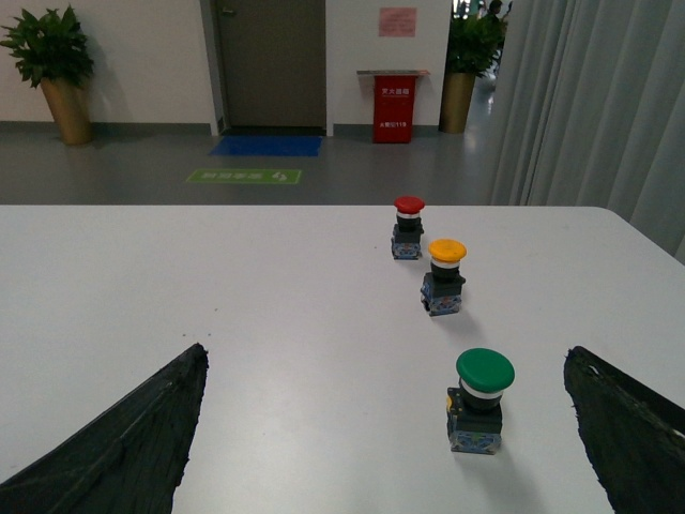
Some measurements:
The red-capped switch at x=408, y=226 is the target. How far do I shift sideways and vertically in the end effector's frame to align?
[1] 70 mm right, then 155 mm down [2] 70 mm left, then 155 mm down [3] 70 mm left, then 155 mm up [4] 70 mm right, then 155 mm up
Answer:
[1] 70 mm right, then 155 mm down
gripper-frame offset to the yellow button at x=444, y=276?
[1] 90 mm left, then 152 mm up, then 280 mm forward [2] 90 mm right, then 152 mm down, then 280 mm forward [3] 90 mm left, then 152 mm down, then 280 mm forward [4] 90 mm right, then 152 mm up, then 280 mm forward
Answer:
[2] 90 mm right, then 152 mm down, then 280 mm forward
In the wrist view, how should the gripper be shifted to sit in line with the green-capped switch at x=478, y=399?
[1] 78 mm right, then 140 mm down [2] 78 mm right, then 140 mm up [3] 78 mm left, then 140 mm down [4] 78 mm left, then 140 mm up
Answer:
[1] 78 mm right, then 140 mm down
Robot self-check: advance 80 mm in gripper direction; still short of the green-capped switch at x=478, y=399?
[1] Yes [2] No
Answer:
[1] Yes
